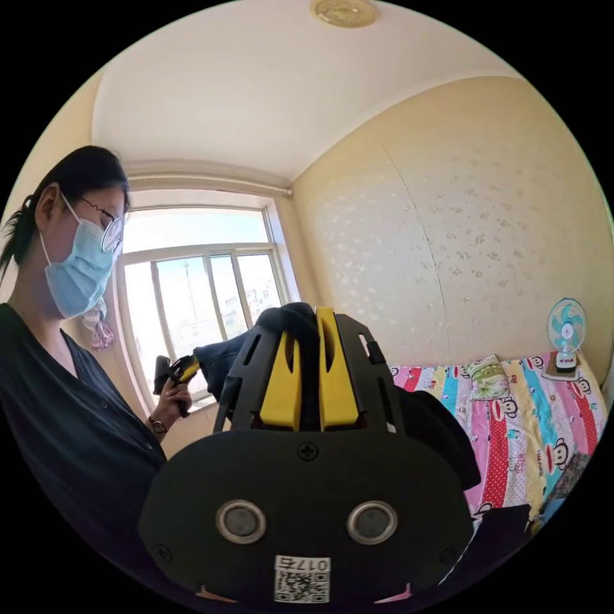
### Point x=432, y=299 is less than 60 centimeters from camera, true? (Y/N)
N.

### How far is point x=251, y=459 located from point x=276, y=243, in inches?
89.5 inches.

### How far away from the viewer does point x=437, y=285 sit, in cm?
120.2 centimeters.

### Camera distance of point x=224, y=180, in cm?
149.1 centimeters.

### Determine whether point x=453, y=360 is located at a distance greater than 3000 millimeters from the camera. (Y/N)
N.

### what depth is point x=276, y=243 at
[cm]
210.1 centimeters.

